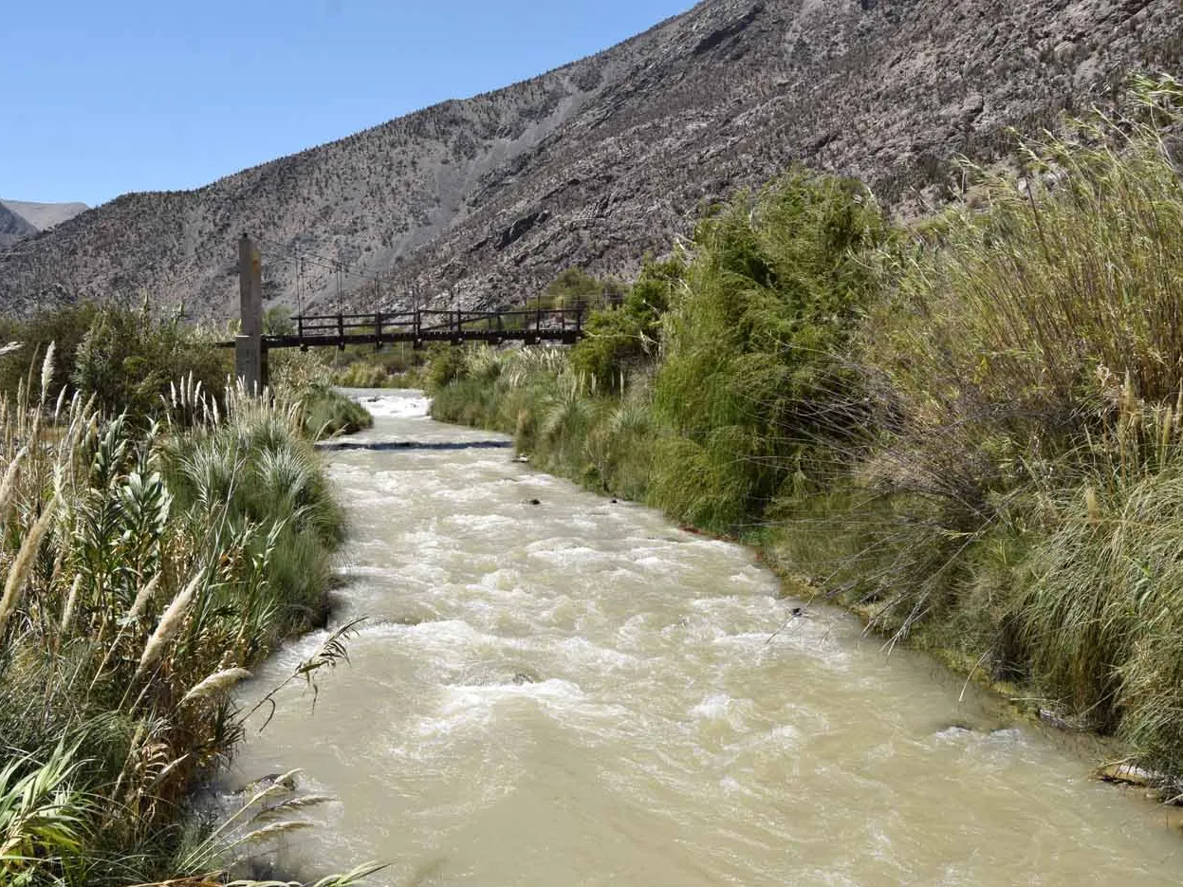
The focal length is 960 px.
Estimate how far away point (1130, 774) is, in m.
3.883
